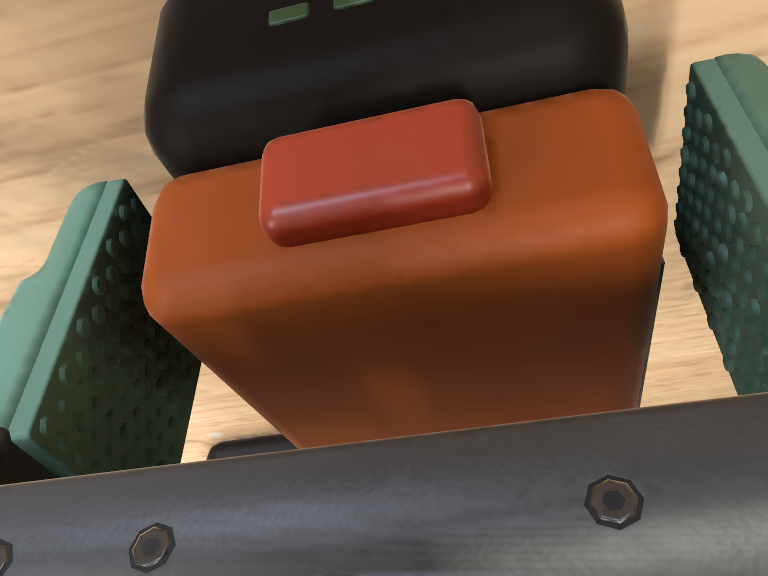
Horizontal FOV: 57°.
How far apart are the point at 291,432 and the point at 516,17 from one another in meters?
0.08

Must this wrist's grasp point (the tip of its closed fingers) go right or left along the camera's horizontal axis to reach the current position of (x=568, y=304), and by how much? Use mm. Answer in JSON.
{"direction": "right", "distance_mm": 20}

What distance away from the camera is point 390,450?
0.07m

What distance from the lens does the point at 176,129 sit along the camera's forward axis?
0.10 metres

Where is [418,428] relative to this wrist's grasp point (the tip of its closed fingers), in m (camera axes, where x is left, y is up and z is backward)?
(-0.002, -0.042, -0.005)

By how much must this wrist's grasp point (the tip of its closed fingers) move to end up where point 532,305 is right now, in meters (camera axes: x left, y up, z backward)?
(-0.015, -0.018, 0.034)

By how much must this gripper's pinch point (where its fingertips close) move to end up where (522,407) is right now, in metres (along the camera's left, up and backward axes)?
(-0.020, -0.037, 0.001)

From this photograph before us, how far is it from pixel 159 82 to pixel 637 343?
8.3 cm

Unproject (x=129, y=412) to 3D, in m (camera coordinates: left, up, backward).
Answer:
(0.041, -0.020, -0.115)

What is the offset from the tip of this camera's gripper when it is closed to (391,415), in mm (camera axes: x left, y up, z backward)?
(4, -39, 1)

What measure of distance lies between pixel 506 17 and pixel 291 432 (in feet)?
0.27

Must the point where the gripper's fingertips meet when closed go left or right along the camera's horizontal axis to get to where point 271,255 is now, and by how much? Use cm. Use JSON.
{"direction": "left", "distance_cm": 2.0}

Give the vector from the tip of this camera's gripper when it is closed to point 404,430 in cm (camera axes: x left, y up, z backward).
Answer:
(0.1, -4.3, -0.6)

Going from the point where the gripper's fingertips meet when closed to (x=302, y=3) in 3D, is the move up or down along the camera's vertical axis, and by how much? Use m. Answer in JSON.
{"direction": "up", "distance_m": 0.027}

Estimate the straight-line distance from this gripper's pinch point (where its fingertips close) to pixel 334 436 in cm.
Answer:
4.7

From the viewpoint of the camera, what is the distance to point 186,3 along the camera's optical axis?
11.2cm

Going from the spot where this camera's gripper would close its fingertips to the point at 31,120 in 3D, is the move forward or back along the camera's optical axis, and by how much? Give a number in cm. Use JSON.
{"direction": "forward", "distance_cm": 2.2}

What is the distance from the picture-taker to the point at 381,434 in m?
0.14

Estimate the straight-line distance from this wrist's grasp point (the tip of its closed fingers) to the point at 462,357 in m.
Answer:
0.03

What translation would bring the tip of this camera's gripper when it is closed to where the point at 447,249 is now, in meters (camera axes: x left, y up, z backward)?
(-0.003, -0.010, 0.042)
